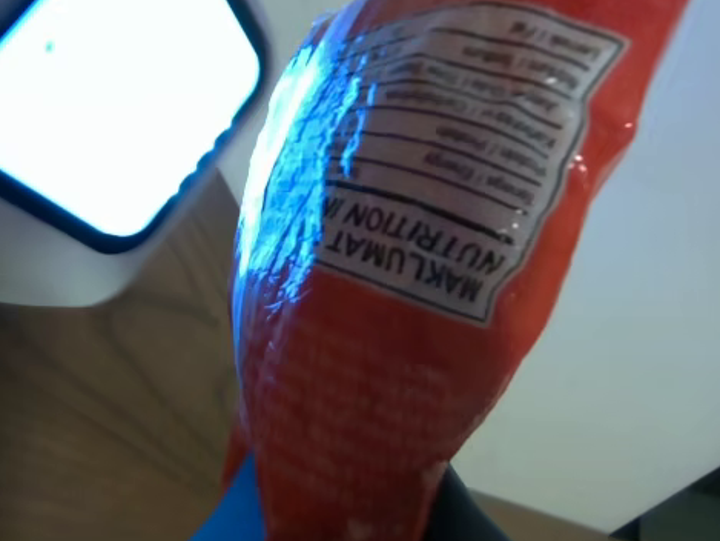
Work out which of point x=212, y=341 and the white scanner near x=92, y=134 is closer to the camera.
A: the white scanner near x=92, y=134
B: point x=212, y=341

A

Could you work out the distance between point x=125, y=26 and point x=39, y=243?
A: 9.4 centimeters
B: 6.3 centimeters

B

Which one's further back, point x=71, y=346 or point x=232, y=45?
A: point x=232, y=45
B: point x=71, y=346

B

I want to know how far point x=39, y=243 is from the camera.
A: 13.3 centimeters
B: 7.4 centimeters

A

